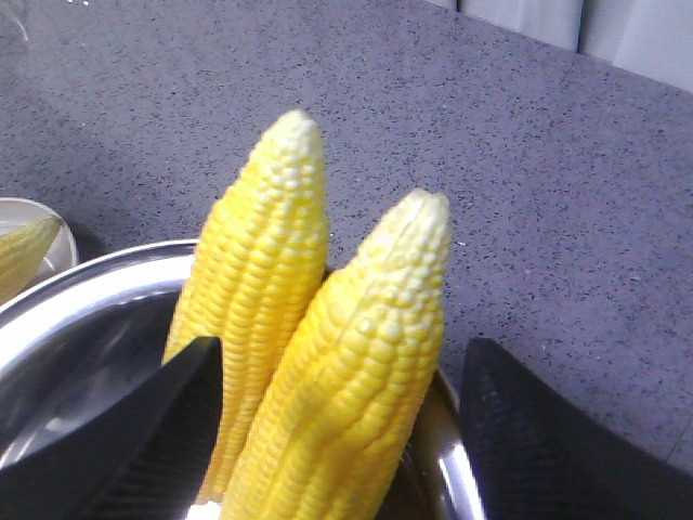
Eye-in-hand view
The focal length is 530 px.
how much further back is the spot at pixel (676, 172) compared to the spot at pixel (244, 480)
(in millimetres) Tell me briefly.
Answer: 185mm, approximately.
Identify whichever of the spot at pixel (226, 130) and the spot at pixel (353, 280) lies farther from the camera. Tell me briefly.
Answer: The spot at pixel (226, 130) is further away.
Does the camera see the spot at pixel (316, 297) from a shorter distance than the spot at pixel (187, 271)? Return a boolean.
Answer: True
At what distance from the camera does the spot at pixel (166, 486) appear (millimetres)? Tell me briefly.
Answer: The depth is 85mm.
